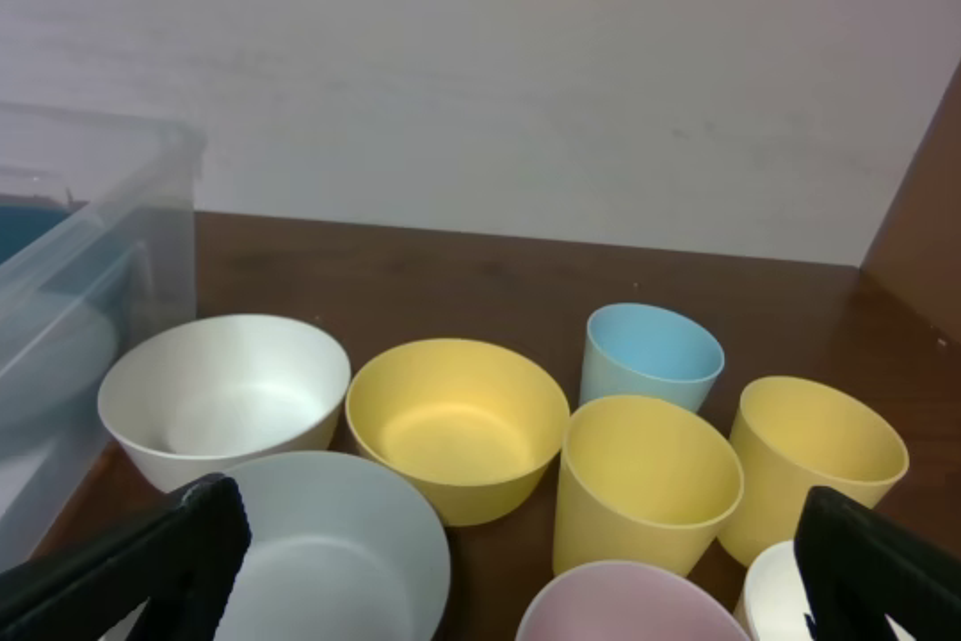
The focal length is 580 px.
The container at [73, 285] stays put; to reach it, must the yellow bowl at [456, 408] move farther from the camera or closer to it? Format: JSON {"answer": "closer"}
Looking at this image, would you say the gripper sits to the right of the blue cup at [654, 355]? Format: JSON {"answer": false}
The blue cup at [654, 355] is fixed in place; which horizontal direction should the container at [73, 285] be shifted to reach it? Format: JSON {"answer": "right"}
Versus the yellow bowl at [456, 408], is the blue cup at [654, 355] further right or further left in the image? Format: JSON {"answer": "right"}
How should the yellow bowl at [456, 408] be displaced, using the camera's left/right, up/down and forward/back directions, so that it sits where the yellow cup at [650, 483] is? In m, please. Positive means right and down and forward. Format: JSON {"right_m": 0.103, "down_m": 0.024, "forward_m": -0.082}
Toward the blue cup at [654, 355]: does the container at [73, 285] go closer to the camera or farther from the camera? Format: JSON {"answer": "farther"}
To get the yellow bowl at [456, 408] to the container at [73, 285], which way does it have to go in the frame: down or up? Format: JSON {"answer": "up"}
